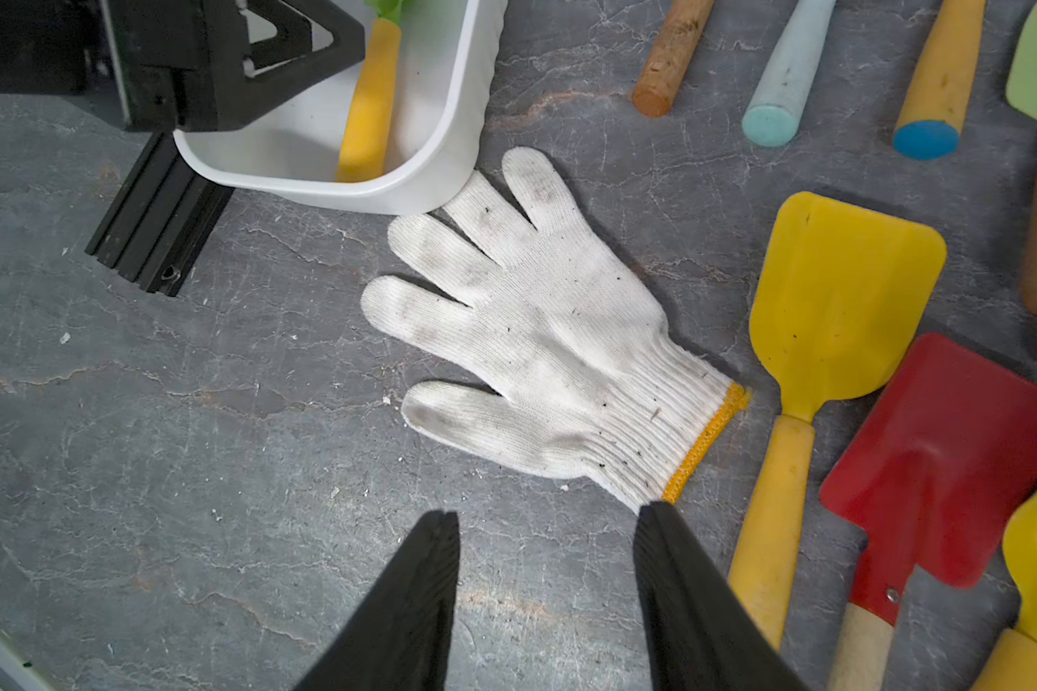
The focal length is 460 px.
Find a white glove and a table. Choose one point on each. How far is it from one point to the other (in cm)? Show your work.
White glove: pixel (540, 326), depth ≈ 25.2 cm
Table: pixel (115, 384), depth ≈ 29.7 cm
Difference in the image plane ≈ 27.9 cm
Depth difference = 29.7 - 25.2 = 4.5 cm
Total distance = √(difference in the image plane² + depth difference²) = √(27.9² + 4.5²) = 28.3 cm
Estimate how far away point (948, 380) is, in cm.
21.5
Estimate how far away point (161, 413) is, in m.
0.287
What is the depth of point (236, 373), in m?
0.284
